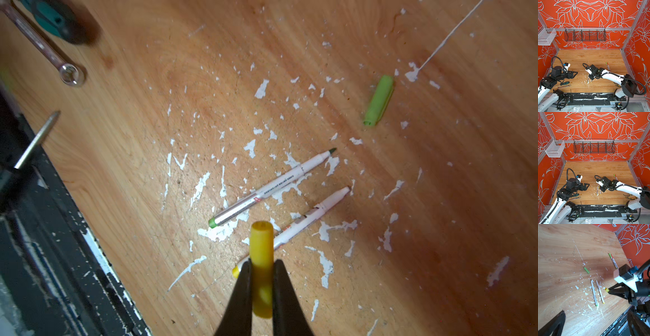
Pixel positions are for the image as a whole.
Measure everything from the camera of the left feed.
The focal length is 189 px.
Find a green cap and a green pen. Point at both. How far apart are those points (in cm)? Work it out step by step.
Green cap: pixel (378, 100), depth ≈ 16.9 cm
Green pen: pixel (270, 186), depth ≈ 17.5 cm
Difference across the image ≈ 12.0 cm
Depth difference = 17.5 - 16.9 = 0.6 cm
Distance = √(difference across the image² + depth difference²) = √(12.0² + 0.6²) = 12.0 cm
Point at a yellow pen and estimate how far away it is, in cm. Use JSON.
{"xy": [316, 212], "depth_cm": 17.0}
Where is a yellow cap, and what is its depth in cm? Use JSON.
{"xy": [262, 247], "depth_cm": 8.7}
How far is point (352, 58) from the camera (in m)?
0.182
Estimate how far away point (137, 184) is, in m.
0.200
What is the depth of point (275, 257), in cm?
18.0
